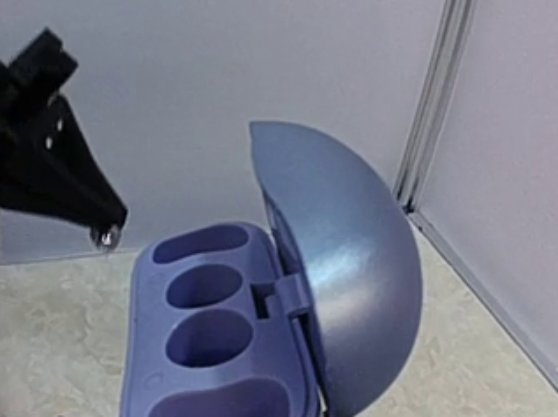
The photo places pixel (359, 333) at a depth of 0.073 m.
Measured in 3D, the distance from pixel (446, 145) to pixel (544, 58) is 0.227 m.
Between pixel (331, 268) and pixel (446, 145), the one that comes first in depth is pixel (331, 268).
